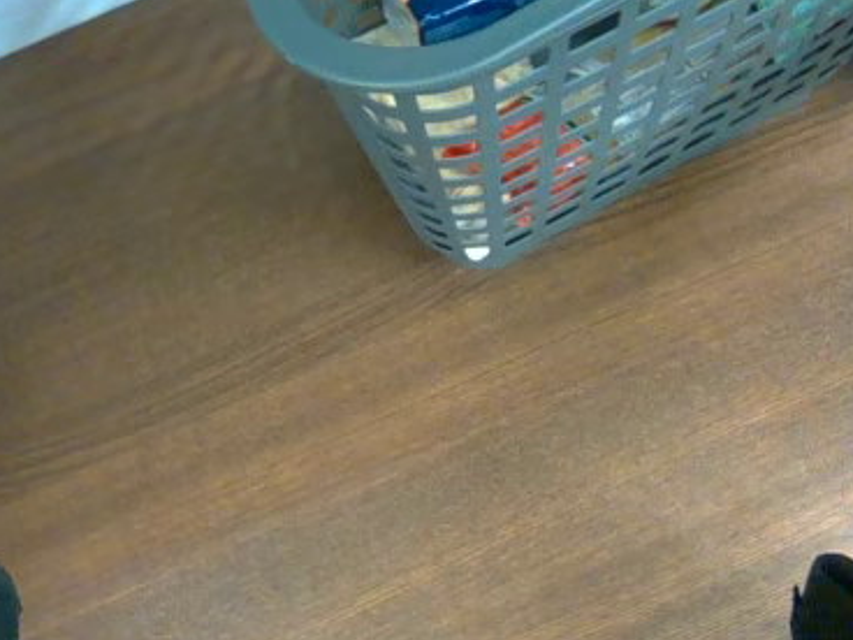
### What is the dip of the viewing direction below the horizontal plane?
66°

